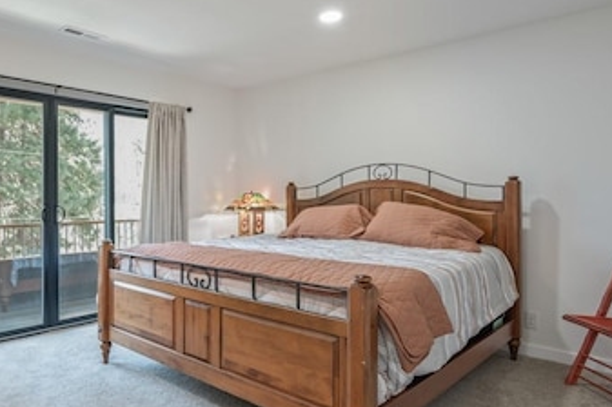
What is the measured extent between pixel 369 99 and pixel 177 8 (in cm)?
218

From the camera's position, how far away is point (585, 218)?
3809 mm

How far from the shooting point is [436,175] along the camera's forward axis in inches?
173

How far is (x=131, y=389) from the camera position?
280cm

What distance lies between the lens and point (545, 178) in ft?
12.9

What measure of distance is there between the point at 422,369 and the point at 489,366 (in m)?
1.59

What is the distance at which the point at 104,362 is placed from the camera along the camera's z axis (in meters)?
3.18

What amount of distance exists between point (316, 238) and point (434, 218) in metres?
0.96

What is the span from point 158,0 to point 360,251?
2.20m

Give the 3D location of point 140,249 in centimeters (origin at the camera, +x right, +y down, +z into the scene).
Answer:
(-120, 33, 323)

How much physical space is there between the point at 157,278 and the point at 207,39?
2.08m

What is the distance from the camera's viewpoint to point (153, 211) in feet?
14.8

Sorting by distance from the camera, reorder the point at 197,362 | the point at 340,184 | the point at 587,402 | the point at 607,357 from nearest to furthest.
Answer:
the point at 197,362 < the point at 587,402 < the point at 607,357 < the point at 340,184

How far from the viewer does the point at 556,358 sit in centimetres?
389

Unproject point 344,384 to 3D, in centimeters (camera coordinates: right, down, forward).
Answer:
(14, 77, 208)

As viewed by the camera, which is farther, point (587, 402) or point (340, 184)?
point (340, 184)

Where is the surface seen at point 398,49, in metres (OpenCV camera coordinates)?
(0.77, -1.37, 4.44)

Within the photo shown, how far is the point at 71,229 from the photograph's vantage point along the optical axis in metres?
4.13

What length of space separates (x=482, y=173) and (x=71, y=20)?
136 inches

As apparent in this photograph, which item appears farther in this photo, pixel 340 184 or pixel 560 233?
pixel 340 184

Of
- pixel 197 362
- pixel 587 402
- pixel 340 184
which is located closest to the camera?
pixel 197 362

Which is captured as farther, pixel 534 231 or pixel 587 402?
pixel 534 231

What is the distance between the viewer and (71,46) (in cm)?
378
